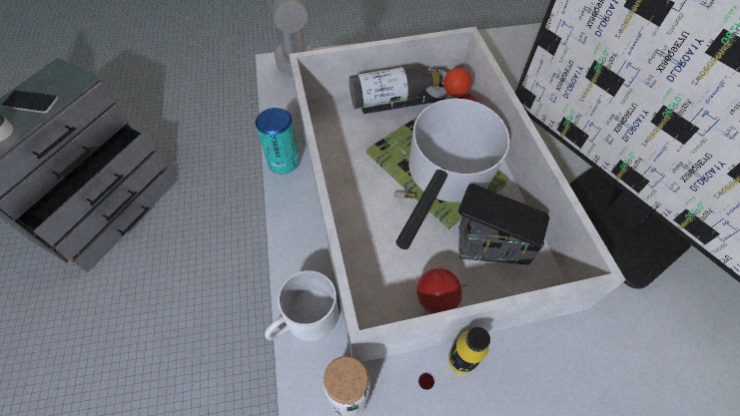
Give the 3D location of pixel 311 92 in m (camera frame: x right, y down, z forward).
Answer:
(-0.130, -0.254, 0.960)

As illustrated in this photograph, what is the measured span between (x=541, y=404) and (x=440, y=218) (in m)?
0.339

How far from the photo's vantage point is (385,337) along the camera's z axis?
1.913ft

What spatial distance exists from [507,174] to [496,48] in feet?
1.296

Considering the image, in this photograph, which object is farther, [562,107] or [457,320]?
[562,107]

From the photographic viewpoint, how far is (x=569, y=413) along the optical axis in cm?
63.3

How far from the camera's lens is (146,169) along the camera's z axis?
1.706 meters

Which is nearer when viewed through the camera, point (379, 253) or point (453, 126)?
point (379, 253)

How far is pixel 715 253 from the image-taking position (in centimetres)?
67.3

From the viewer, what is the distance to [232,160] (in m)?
1.959

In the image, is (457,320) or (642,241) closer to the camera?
(457,320)

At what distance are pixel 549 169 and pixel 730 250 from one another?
0.280 metres

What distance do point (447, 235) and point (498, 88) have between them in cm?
31.2

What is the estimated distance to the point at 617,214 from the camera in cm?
80.3

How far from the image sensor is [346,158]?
0.888 m

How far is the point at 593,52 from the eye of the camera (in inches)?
26.59

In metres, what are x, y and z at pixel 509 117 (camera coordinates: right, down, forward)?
(0.266, -0.173, 0.836)
